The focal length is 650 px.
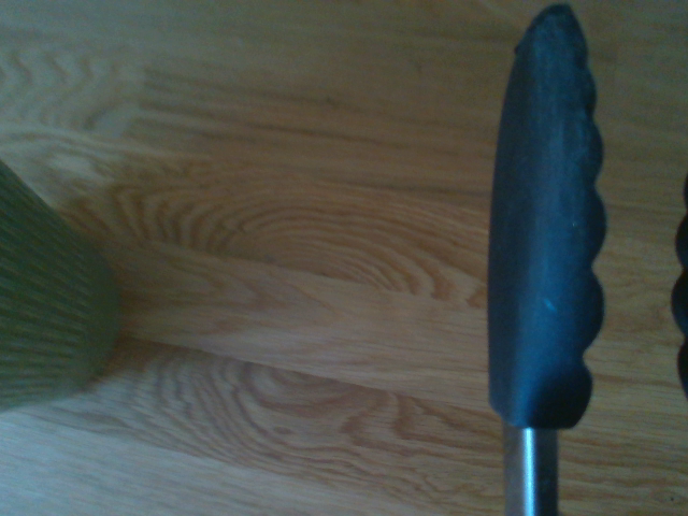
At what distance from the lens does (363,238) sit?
34.0 centimetres

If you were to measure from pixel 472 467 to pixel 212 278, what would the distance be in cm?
16.1

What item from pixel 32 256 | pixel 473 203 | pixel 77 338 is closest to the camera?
pixel 32 256

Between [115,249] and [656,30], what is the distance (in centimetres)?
31.5

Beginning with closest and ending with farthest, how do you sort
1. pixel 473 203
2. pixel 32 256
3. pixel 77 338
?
pixel 32 256 < pixel 77 338 < pixel 473 203

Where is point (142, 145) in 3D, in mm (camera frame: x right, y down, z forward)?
(-110, -62, 357)

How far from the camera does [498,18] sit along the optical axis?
0.358m

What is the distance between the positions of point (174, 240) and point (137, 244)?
2.0 centimetres

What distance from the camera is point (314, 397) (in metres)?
0.328

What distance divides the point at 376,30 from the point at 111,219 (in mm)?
177

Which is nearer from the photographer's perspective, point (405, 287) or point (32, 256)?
point (32, 256)

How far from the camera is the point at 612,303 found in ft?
1.097

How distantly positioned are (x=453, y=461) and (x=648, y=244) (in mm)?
150

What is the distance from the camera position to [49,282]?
0.843 ft

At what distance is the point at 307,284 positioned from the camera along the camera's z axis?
33.7cm

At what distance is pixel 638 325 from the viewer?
0.331 meters

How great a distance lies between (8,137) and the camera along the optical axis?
14.25 inches

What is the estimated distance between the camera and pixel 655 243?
338mm

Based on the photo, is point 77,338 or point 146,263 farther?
point 146,263

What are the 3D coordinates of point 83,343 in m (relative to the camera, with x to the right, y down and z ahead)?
(-0.119, 0.038, 0.299)

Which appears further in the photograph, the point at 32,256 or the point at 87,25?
the point at 87,25

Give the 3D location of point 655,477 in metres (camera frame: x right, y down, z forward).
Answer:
(0.151, 0.106, 0.318)

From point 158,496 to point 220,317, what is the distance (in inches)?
3.63
